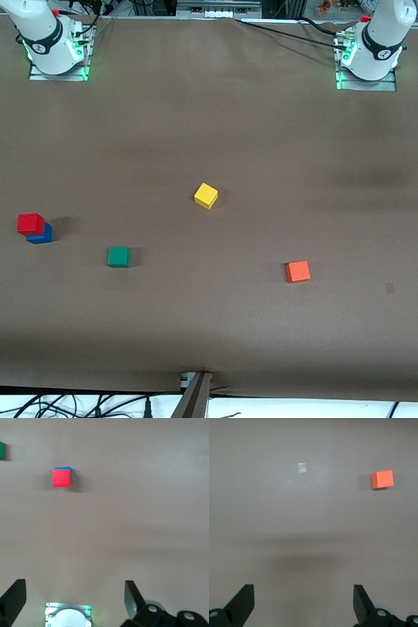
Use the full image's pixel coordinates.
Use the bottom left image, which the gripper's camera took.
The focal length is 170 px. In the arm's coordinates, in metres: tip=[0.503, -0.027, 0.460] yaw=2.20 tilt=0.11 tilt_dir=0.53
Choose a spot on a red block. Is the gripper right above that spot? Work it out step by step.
Red block: pixel (61, 478)
Going straight down, the gripper lands at: (85, 511)
Error right in the image ≈ -0.067 m
Error up in the image ≈ 0.113 m
Image right, in the arm's axes = (cos(yaw), sin(yaw)) = (cos(2.20), sin(2.20)) = (-0.589, 0.808)
Image up, in the arm's axes = (-sin(yaw), cos(yaw)) = (-0.808, -0.589)
Move = error right * image right + error up * image up = -0.067 * (-0.589, 0.808) + 0.113 * (-0.808, -0.589) = (-0.052, -0.121) m
New position = tip + move = (0.503, -0.027) + (-0.052, -0.121) = (0.451, -0.148) m
Distance to move = sqrt((-0.052)^2 + (-0.121)^2) = 0.132 m
Lined up (within 0.02 m)? 0.132 >= 0.02, so no
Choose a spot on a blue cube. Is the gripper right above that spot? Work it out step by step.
Blue cube: pixel (64, 468)
Going straight down, the gripper lands at: (85, 511)
Error right in the image ≈ -0.064 m
Error up in the image ≈ 0.146 m
Image right, in the arm's axes = (cos(yaw), sin(yaw)) = (cos(2.20), sin(2.20)) = (-0.589, 0.808)
Image up, in the arm's axes = (-sin(yaw), cos(yaw)) = (-0.808, -0.589)
Move = error right * image right + error up * image up = -0.064 * (-0.589, 0.808) + 0.146 * (-0.808, -0.589) = (-0.080, -0.138) m
New position = tip + move = (0.503, -0.027) + (-0.080, -0.138) = (0.423, -0.165) m
Distance to move = sqrt((-0.080)^2 + (-0.138)^2) = 0.160 m
Lined up (within 0.02 m)? 0.160 >= 0.02, so no
